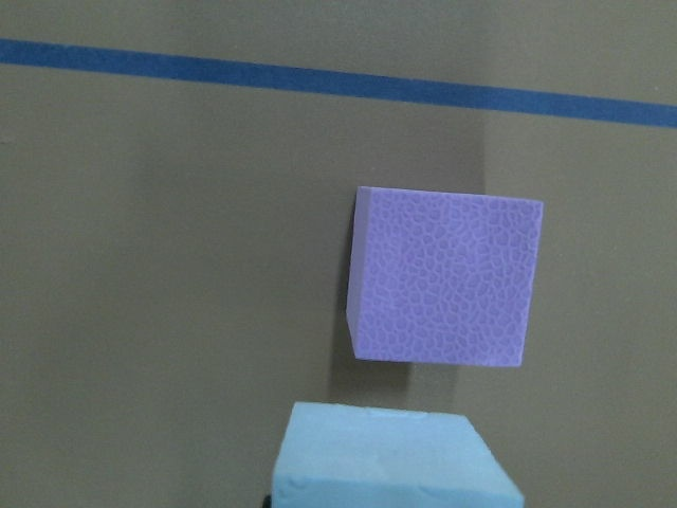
I need the actual distance from the point at <117, 378> to the purple block at <444, 275>, not the on-screen one.
About 0.164m.
How much distance lies between the point at <515, 258> and the blue block at <392, 460>, point to point?
About 0.083m.
What is the distance between the point at <634, 168> and the point at <222, 147>, measured point to point?
About 0.191m.
Give me the range from the camera to the purple block at <444, 275>.
About 0.170m.
